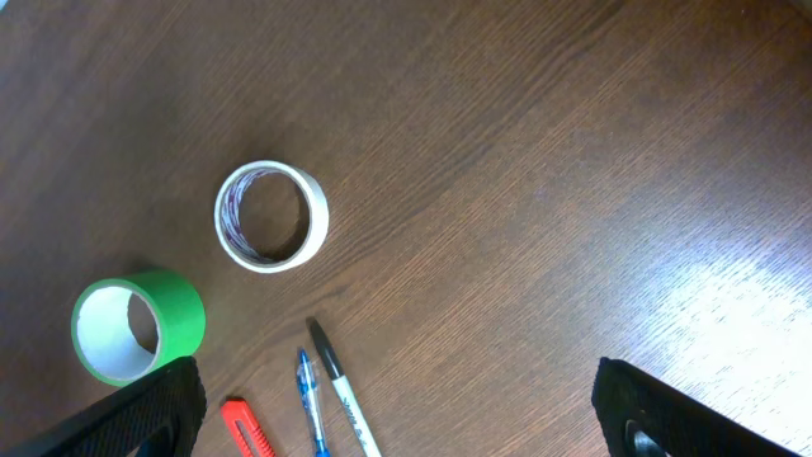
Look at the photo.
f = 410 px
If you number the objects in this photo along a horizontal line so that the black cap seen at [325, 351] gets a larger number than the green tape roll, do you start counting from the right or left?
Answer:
left
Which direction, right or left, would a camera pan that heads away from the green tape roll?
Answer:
right
